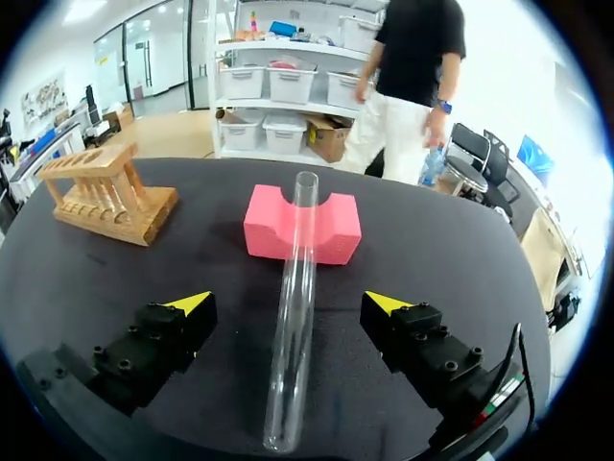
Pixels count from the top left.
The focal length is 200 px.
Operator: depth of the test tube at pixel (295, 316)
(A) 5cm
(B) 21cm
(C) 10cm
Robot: C
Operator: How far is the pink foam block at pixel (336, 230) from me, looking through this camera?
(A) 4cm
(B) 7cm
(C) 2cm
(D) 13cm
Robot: D
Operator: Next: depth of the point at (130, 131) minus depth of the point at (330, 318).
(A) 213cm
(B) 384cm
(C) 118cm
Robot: A
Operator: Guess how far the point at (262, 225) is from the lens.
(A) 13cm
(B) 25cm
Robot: A
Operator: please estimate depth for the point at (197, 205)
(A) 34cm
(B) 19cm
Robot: B
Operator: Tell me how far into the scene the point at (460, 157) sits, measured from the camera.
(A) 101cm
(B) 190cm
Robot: A
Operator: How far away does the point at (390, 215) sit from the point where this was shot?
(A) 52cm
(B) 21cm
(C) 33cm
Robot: B
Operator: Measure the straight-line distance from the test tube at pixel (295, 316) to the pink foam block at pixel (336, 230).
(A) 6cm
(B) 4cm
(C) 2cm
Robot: A
